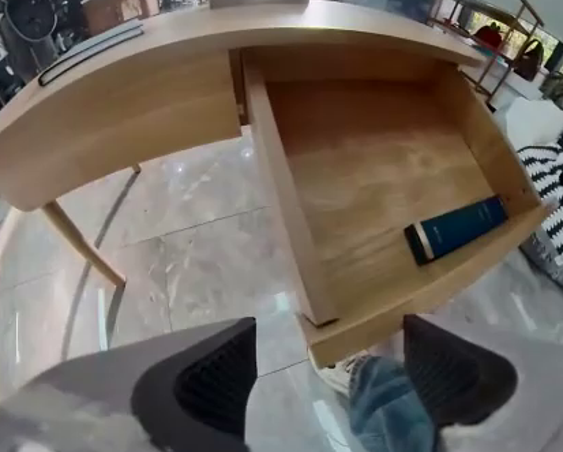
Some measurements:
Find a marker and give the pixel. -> I'd need a view that shows the marker, and this one doesn't.
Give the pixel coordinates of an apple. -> This image doesn't seem to have an apple in it.
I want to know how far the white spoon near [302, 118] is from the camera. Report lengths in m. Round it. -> I can't spot any white spoon.
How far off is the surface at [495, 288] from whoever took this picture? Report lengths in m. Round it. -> Roughly 0.39 meters from the viewpoint.
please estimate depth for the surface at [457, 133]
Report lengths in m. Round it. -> The camera is 0.24 meters from the surface at [457, 133].
